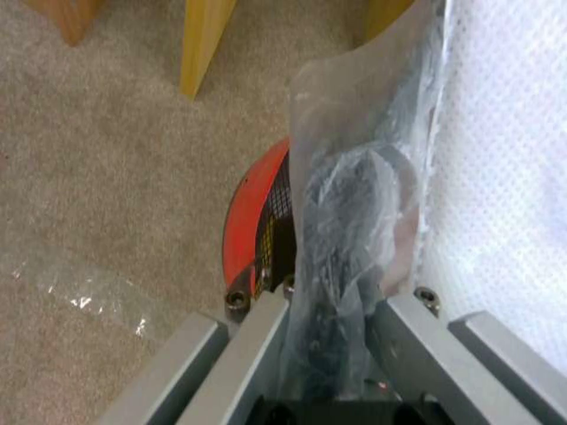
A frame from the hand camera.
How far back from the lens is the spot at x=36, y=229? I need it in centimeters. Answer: 32.9 centimeters from the camera.
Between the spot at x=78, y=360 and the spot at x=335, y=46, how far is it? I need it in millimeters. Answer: About 559 millimeters apart.
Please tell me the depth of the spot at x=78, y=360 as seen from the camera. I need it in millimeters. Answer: It's roughly 315 millimeters from the lens.
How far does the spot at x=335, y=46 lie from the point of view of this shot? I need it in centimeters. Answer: Roughly 57.5 centimeters.
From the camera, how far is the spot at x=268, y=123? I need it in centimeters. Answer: I'd say 47.7 centimeters.
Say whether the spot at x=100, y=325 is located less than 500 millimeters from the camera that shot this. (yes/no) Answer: yes
